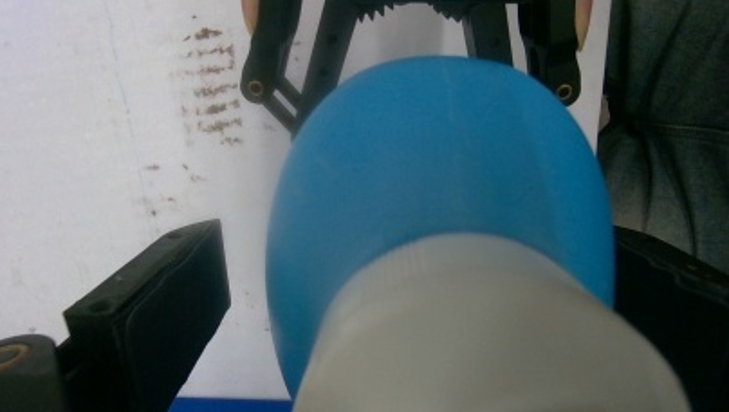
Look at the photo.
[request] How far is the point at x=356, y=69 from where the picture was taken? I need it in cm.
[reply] I'd estimate 24.1 centimetres.
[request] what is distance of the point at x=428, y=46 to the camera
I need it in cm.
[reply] The point at x=428, y=46 sits about 23.5 centimetres away.
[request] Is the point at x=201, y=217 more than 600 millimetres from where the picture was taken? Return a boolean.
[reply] false
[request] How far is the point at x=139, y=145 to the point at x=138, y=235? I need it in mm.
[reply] Best guess: 64 millimetres.
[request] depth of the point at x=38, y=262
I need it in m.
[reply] The camera is 0.287 metres from the point at x=38, y=262.
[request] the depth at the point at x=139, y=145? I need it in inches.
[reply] About 10.3 inches from the camera.
